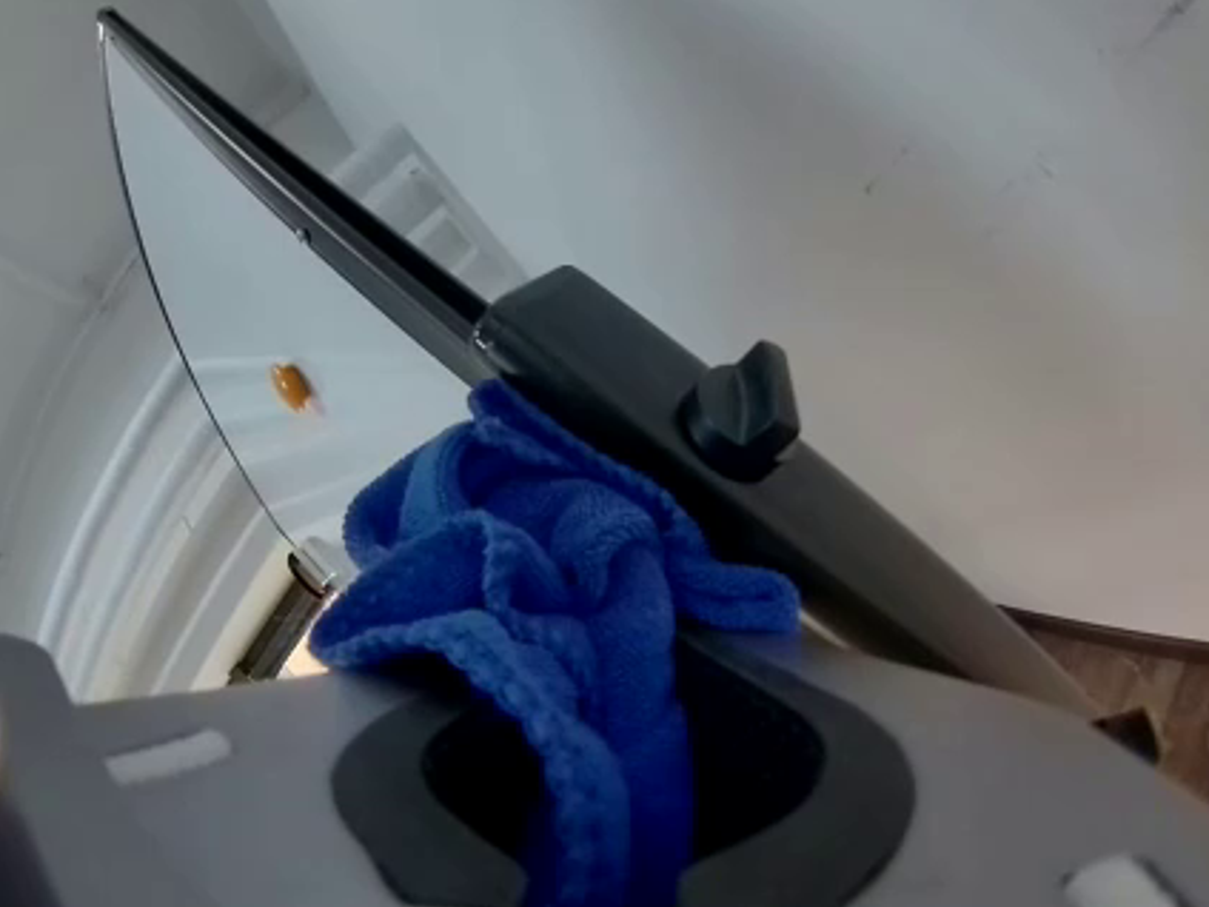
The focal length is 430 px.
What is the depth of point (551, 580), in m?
0.085
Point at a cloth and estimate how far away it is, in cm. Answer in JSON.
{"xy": [548, 586], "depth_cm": 8.5}
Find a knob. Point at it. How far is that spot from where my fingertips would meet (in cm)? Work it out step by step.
Where the fingertips would meet: pixel (602, 608), depth ≈ 10.7 cm
Knob: pixel (739, 412), depth ≈ 9.9 cm
Ahead = object depth − fingertip depth = 9.9 − 10.7 = -0.8 cm
Right of the fingertips ≈ 3.3 cm
Down from the fingertips ≈ -5.1 cm
Straight-line distance = √(ahead² + right² + down²) = √((-0.8)² + 3.3² + (-5.1)²) = 6.1 cm
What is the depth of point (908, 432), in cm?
61.7
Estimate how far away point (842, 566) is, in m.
0.102
